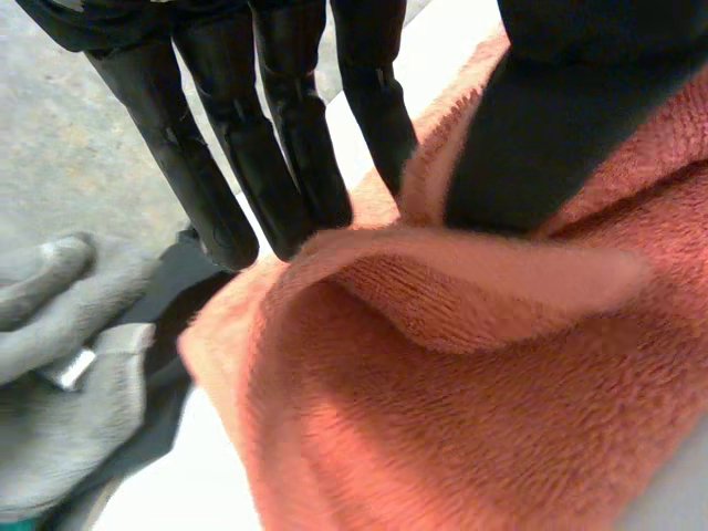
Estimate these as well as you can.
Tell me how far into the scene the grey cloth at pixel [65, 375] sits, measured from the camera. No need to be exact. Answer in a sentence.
The grey cloth at pixel [65, 375] is at a depth of 26 centimeters.
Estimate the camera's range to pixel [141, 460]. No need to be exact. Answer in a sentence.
The camera is separated from pixel [141, 460] by 24 centimeters.
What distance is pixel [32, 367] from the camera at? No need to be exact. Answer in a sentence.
The picture puts pixel [32, 367] at a depth of 25 centimeters.
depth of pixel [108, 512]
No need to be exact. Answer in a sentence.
The camera is separated from pixel [108, 512] by 24 centimeters.
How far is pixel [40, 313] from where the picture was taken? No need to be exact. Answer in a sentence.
Pixel [40, 313] has a depth from the camera of 28 centimeters.
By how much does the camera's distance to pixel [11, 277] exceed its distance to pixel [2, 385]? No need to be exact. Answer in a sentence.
Compared with pixel [2, 385], pixel [11, 277] is farther from the lens by 9 centimeters.
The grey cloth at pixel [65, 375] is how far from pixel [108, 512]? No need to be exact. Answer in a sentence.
Pixel [108, 512] and the grey cloth at pixel [65, 375] sit about 8 centimeters from each other.
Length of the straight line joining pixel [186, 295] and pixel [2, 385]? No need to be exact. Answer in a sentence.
The Euclidean distance from pixel [186, 295] to pixel [2, 385] measures 12 centimeters.
